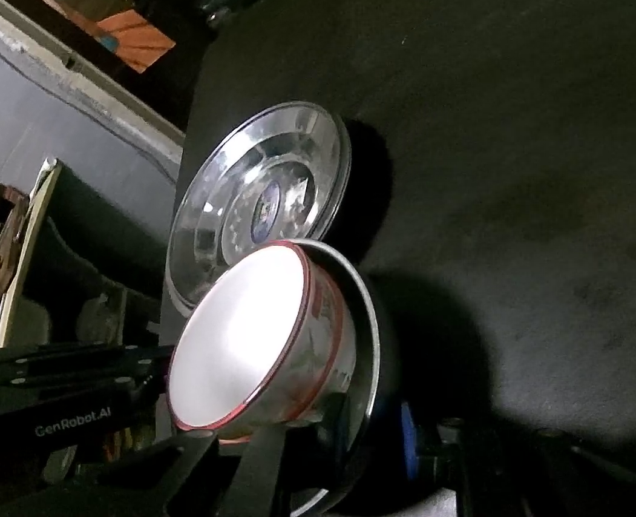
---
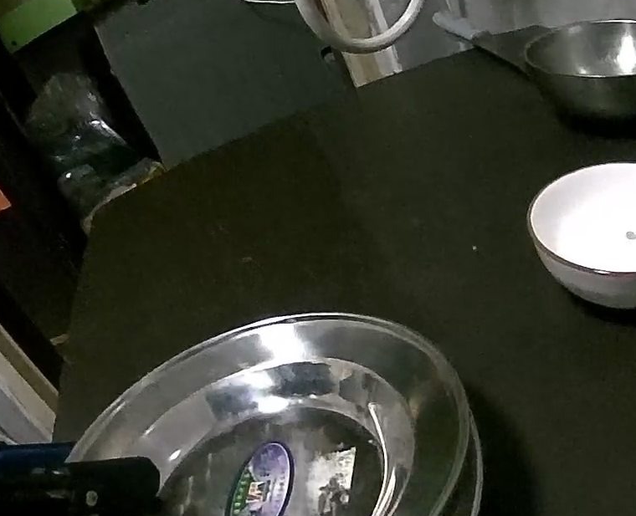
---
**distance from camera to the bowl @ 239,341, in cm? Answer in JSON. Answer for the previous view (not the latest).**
{"result_cm": 17.0}

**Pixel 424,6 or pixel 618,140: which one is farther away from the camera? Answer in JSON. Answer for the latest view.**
{"result": "pixel 424,6"}

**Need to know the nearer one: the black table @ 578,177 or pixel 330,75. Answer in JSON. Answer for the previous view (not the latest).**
{"result": "black table @ 578,177"}

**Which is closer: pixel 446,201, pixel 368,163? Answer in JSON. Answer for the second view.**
{"result": "pixel 446,201"}

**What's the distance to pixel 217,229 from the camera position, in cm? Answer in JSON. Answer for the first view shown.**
{"result_cm": 33.6}

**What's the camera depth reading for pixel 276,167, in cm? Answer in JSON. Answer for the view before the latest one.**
{"result_cm": 32.5}

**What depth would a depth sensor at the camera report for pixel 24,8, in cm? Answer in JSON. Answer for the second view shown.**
{"result_cm": 168.8}

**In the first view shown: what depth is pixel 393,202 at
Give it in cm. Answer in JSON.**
{"result_cm": 26.4}

